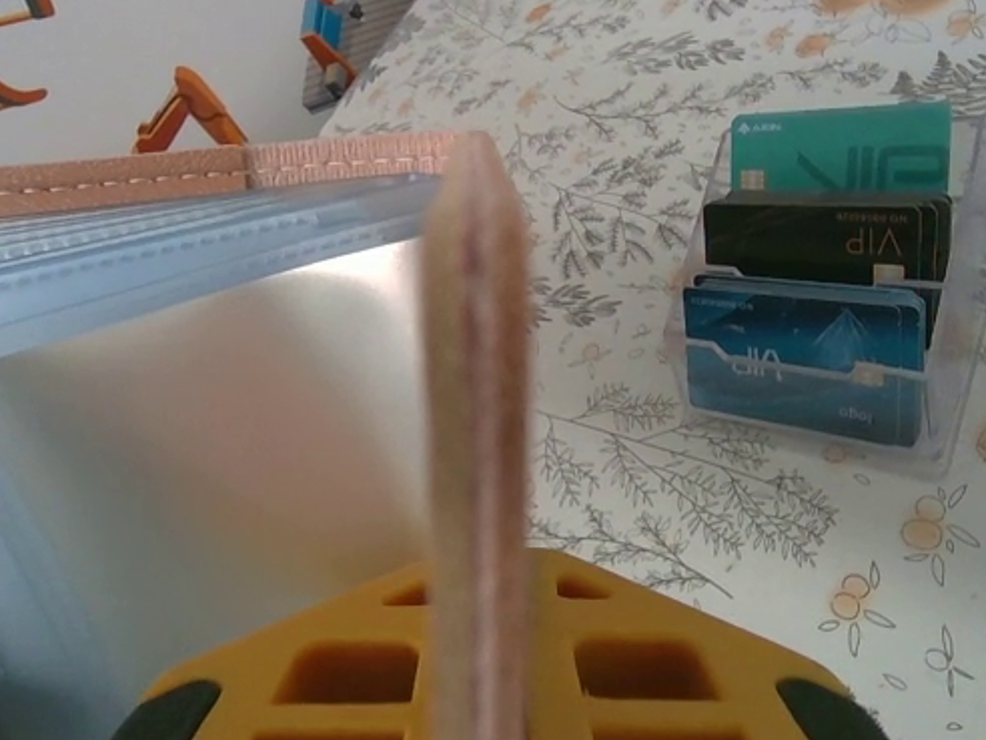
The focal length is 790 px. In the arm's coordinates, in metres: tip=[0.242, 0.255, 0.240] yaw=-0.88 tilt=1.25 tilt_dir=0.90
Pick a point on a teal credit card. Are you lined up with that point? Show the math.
Teal credit card: pixel (892, 147)
Going straight down, the gripper lands: below the image
Gap right in the image ≈ 0.080 m
Gap up in the image ≈ 0.206 m
Image right, in the arm's axes = (cos(yaw), sin(yaw)) = (cos(-0.88), sin(-0.88)) = (0.637, -0.771)
Image up, in the arm's axes = (-sin(yaw), cos(yaw)) = (0.771, 0.637)
Move = gap right × image right + gap up × image up = 0.080 × (0.637, -0.771) + 0.206 × (0.771, 0.637) = (0.210, 0.070) m
Target = tip + move = (0.242, 0.255) + (0.210, 0.070) = (0.452, 0.325) m
Length of the move = √(0.210² + 0.070²) = 0.221 m
Lined up (within 0.02 m)? 0.221 ≥ 0.02, so no
